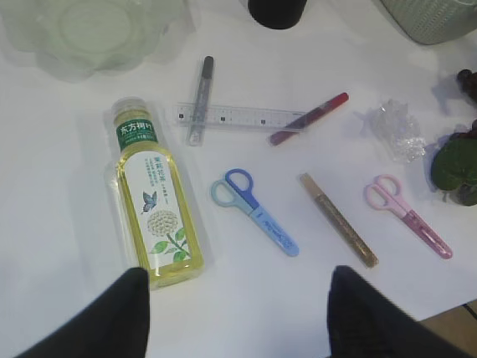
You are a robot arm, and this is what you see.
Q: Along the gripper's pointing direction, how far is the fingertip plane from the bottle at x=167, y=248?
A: 23.0 centimetres
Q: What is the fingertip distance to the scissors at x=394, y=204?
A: 42.1 centimetres
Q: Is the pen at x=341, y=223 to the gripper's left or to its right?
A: right
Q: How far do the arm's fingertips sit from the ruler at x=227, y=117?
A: 40.6 centimetres
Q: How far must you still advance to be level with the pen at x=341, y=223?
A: 32.2 centimetres
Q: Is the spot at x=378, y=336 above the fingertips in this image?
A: no
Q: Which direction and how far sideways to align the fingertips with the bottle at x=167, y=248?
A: 6.2 centimetres left
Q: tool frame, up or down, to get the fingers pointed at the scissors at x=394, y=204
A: down
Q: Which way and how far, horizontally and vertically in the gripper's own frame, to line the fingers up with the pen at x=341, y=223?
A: 11.9 centimetres right, then 13.4 centimetres down
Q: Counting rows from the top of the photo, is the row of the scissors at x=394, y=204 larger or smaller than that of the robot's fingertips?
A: smaller
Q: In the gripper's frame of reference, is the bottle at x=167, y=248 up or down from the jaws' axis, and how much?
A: 11.5 centimetres down
